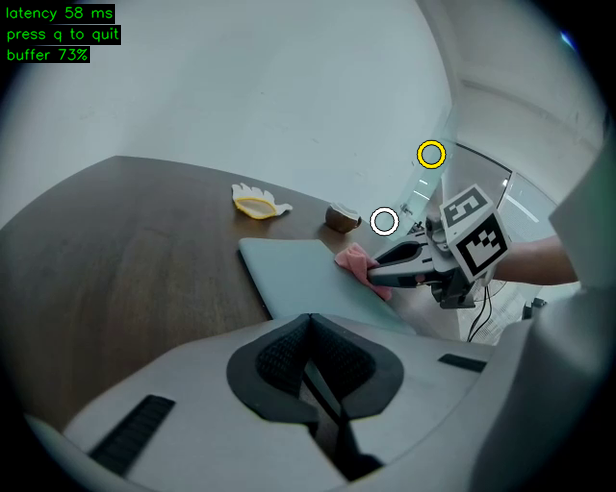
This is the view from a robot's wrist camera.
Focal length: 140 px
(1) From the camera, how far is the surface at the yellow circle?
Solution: 124.3 cm
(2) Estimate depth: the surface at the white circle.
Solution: 142.2 cm
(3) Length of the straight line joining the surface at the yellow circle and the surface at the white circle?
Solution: 104.5 cm
